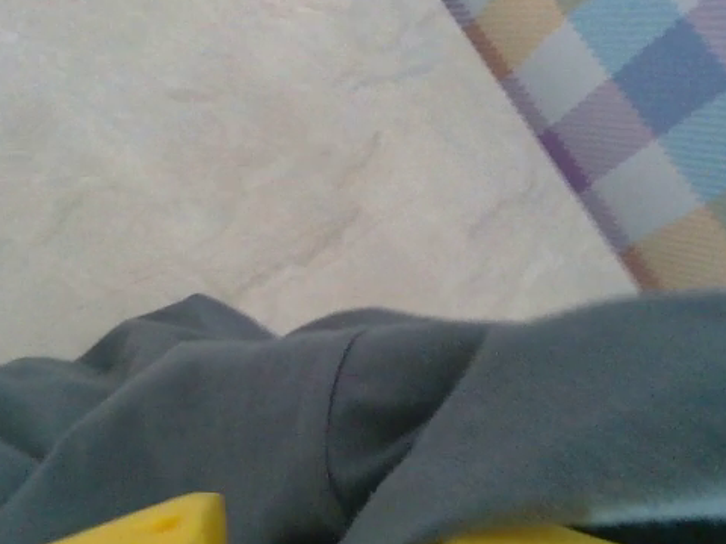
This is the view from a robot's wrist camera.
Q: Need depth of the spot at pixel (484,307) from the camera.
A: 508 millimeters
Q: Compute the depth of the spot at pixel (313,132) in camera coordinates.
A: 495 millimeters
Q: Camera-to-spot at pixel (566,98) range?
A: 742 millimeters
